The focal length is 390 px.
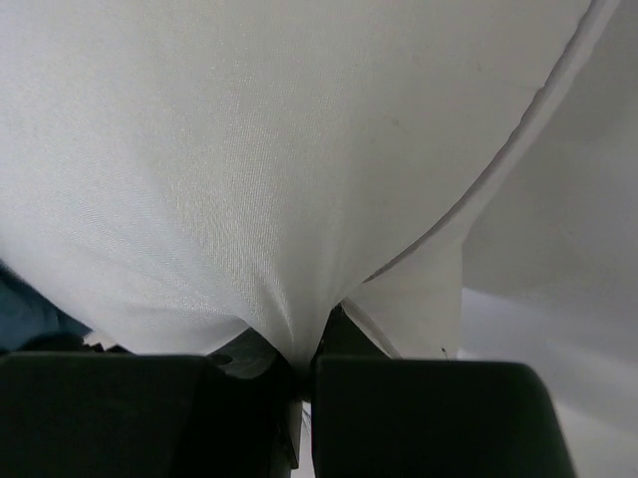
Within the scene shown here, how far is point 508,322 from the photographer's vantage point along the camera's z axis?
0.763 ft

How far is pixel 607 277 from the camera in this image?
19.4 cm

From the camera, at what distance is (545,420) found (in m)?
0.031

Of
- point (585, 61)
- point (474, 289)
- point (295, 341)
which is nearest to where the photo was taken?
point (295, 341)

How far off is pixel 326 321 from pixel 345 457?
70 mm

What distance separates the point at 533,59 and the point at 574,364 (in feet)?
0.536

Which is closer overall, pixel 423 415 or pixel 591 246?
pixel 423 415

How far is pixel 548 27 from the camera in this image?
17.1 cm

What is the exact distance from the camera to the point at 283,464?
7.7cm

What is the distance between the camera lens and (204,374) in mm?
35

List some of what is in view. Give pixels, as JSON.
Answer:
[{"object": "white fabric", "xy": [250, 149]}]

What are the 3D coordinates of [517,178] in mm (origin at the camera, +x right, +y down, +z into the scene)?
(101, -30, 206)

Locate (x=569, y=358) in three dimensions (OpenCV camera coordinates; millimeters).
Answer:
(135, 68, 216)

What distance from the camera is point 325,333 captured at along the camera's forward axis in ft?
0.300

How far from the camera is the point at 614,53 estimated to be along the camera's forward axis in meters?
0.168

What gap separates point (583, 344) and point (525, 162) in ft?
0.339

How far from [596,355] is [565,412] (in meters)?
0.045

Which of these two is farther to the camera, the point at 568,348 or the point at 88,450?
the point at 568,348
